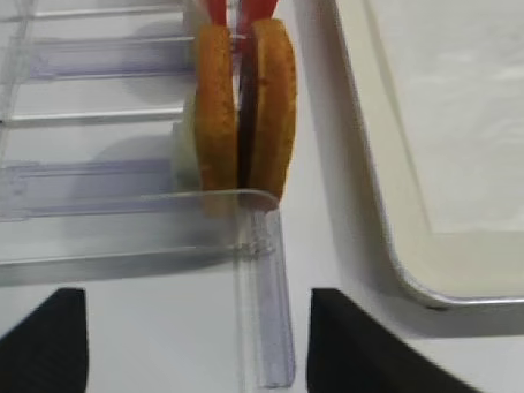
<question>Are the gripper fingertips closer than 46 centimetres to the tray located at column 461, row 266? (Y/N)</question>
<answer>Y.</answer>
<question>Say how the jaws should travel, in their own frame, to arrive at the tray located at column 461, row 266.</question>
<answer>Right 14.4 centimetres, down 7.7 centimetres, forward 16.9 centimetres.</answer>
